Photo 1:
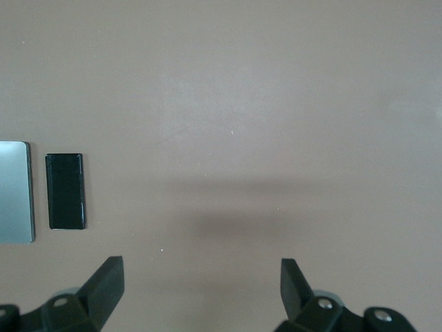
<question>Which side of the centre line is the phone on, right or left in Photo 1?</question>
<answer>Left.</answer>
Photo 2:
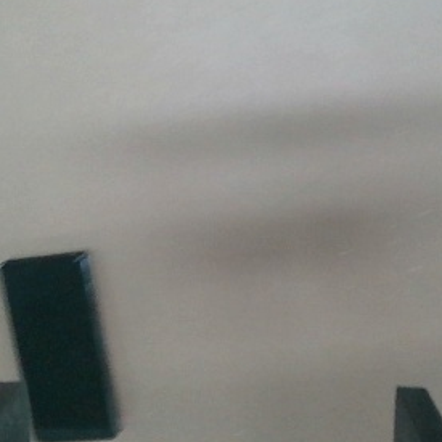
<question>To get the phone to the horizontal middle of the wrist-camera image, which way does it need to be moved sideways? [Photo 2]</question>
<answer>Right.</answer>
